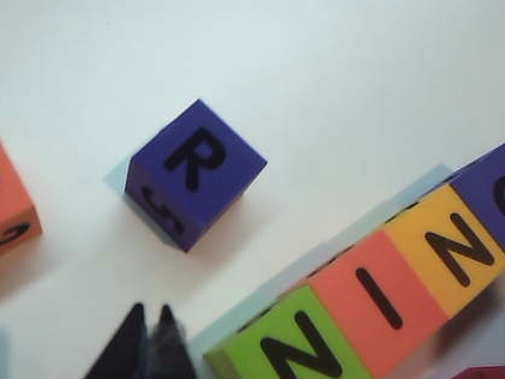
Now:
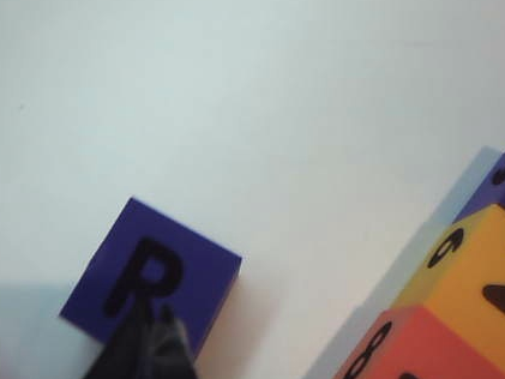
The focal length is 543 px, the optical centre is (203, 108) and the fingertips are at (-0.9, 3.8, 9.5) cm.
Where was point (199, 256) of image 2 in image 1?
[238, 152]
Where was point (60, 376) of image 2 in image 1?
[93, 222]
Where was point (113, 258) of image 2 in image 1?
[176, 135]
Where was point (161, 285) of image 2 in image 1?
[208, 161]
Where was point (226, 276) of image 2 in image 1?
[252, 172]
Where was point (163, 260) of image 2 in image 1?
[213, 147]
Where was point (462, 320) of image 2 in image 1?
[406, 248]
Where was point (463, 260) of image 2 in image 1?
[415, 214]
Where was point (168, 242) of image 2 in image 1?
[218, 137]
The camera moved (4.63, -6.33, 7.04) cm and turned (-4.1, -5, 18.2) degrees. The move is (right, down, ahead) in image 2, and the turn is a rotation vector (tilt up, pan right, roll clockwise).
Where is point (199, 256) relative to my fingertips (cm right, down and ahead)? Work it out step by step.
In image 1: (238, 152)
Lens distortion: small
With the camera's turn undone = (238, 152) rotated by (4.1, 5, -18.2) degrees = (291, 93)
Disparity in y = 93 − 256 = -163 px
Pixels from centre = 93 − 108 = -15 px
Depth = (focal length × move down − pixels from centre × move ahead) / disparity = (543 × (-6.33) − (-15) × 7.04) / (-163) = (-3437.19 − (-105.6)) / (-163) = -3331.59 / (-163) = 20.4 cm
Right of the camera = (x − centre x) × depth / focal length = (199 − 203) × 20.4 / 543 = -0.2 cm
Down from the camera = (y − centre y) × depth / focal length = (256 − 108) × 20.4 / 543 = 5.6 cm
From the fingertips = (right, down, depth) − fingertips = (-0.2, 5.6, 20.4) − (-0.9, 3.8, 9.5) = (0.7, 1.8, 10.9) cm
Would the fingertips close on that exact spot? no
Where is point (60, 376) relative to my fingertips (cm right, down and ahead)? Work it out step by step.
In image 1: (93, 222)
Lens distortion: small
With the camera's turn undone = (93, 222) rotated by (4.1, 5, -18.2) degrees = (176, 202)
Disparity in y = 202 − 376 = -174 px
Pixels from centre = 202 − 108 = 94 px
Depth = (focal length × move down − pixels from centre × move ahead) / disparity = (543 × (-6.33) − 94 × 7.04) / (-174) = (-3437.19 − 661.76) / (-174) = -4098.95 / (-174) = 23.6 cm
Right of the camera = (x − centre x) × depth / focal length = (60 − 203) × 23.6 / 543 = -6.2 cm
Down from the camera = (y − centre y) × depth / focal length = (376 − 108) × 23.6 / 543 = 11.6 cm
From the fingertips = (right, down, depth) − fingertips = (-6.2, 11.6, 23.6) − (-0.9, 3.8, 9.5) = (-5.3, 7.8, 14.1) cm
Would the fingertips close on that exact spot? no
